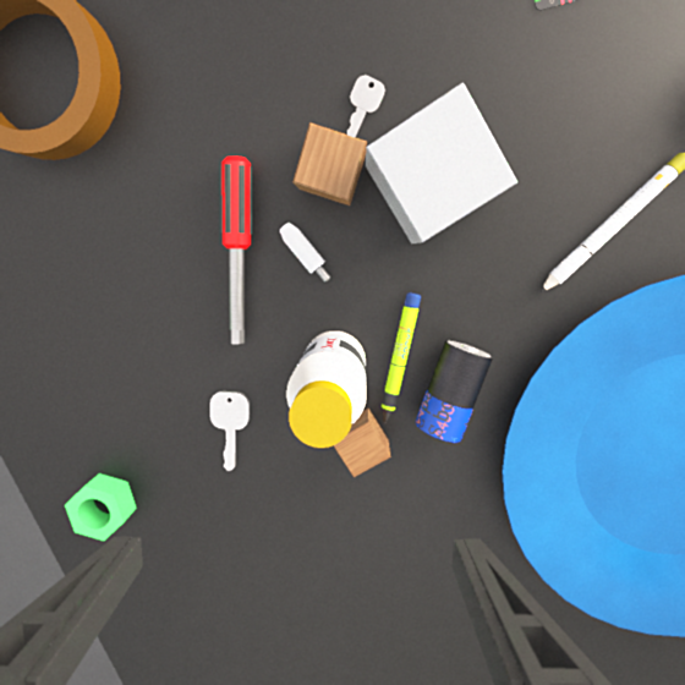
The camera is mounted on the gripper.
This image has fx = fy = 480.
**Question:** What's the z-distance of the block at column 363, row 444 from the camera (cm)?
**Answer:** ~32.3 cm

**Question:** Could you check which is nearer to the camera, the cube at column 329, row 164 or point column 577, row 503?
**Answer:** The cube at column 329, row 164

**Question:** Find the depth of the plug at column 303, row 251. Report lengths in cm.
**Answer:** ~31.7 cm

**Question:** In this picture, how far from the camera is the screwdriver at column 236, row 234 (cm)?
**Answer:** ~31.1 cm

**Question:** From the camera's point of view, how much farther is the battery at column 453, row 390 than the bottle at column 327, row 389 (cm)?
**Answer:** ~8.6 cm

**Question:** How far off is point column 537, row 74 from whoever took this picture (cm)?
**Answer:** ~30.3 cm

